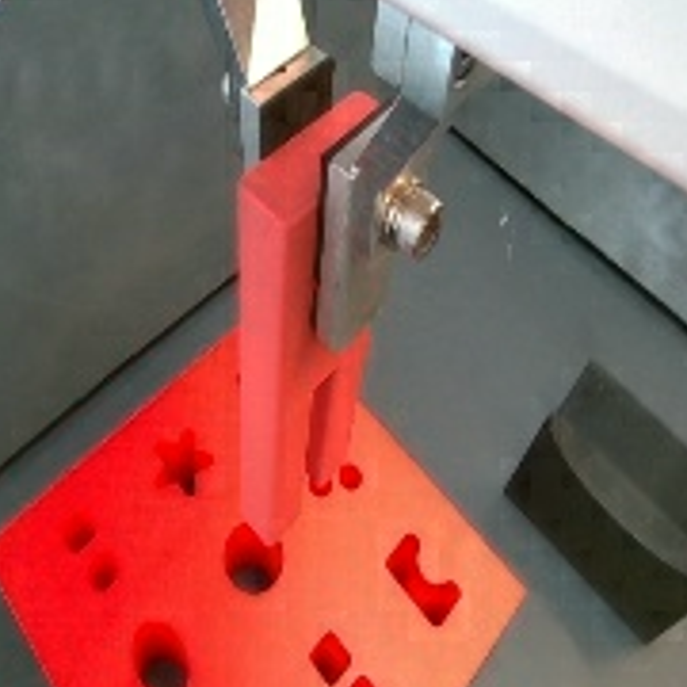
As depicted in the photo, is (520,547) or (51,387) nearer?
(51,387)

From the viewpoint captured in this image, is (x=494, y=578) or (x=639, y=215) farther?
(x=639, y=215)

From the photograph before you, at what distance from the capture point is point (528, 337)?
536 mm

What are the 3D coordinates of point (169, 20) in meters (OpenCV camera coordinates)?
(-0.134, -0.186, 0.461)

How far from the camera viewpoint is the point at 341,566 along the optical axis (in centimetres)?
35.1

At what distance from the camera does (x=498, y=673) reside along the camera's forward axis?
1.272 ft

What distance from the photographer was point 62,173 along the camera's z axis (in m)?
0.409

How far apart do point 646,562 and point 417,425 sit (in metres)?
0.165

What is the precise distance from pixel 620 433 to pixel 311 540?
0.257m

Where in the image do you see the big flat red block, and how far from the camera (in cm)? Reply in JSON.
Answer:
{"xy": [185, 639], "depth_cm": 31.4}

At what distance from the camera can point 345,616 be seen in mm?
337

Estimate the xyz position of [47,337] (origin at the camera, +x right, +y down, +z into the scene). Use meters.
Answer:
(-0.210, -0.004, 0.405)

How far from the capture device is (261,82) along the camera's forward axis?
5.15 inches

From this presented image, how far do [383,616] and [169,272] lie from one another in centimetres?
25.9

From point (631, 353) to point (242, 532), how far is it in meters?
0.372

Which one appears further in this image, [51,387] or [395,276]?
[395,276]

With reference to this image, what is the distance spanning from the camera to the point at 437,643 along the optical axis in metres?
0.339

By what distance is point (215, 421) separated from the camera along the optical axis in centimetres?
38.4
